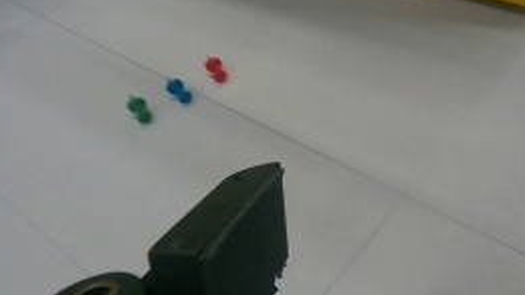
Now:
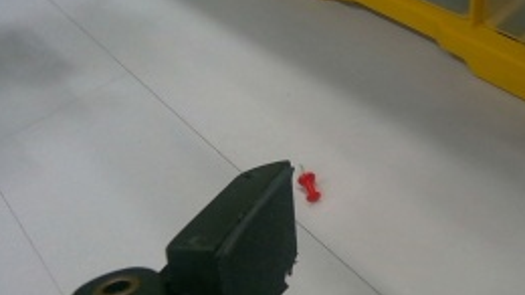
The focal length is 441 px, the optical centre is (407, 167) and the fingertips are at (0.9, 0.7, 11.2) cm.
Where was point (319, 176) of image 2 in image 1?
[227, 64]
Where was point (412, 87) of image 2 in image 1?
out of view
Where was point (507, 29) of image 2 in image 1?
out of view
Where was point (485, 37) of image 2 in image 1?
out of view
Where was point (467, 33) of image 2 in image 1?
out of view
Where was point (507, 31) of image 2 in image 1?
out of view
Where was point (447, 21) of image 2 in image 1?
out of view
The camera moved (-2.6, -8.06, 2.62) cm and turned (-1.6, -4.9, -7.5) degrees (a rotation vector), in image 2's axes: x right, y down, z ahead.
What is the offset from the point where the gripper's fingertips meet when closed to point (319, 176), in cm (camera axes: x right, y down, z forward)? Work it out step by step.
Match in image 1: (227, 64)
Lens distortion: small
Corrected for the turn = (227, 64) rotated by (1.6, 4.9, 7.5) degrees = (284, 34)
Shift in y = 34 - 176 = -142 px
Pixels from centre = 34 - 167 = -133 px
Depth = (focal length × move down - pixels from centre × move ahead) / shift = (441 × (-8.06) - (-133) × 2.62) / (-142) = (-3554.46 - (-348.46)) / (-142) = -3206 / (-142) = 22.6 cm
Right of the camera = (x - centre x) × depth / focal length = (319 - 407) × 22.6 / 441 = -4.5 cm
Down from the camera = (y - centre y) × depth / focal length = (176 - 167) × 22.6 / 441 = 0.5 cm
Offset = (right, down, depth) - fingertips = (-4.5, 0.5, 22.6) - (0.9, 0.7, 11.2) = (-5.4, -0.2, 11.4) cm
Would closing now pinch that exact spot? no
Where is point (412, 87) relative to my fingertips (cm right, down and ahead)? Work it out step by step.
Match in image 1: out of view, so can't triangulate
Estimated depth ≈ 26.5 cm
Right of the camera = (x - centre x) × depth / focal length = (412 - 407) × 26.5 / 441 = 0.3 cm
Down from the camera = (y - centre y) × depth / focal length = (87 - 167) × 26.5 / 441 = -4.8 cm
Offset = (right, down, depth) - fingertips = (0.3, -4.8, 26.5) - (0.9, 0.7, 11.2) = (-0.6, -5.5, 15.3) cm
Would closing now pinch that exact spot? no
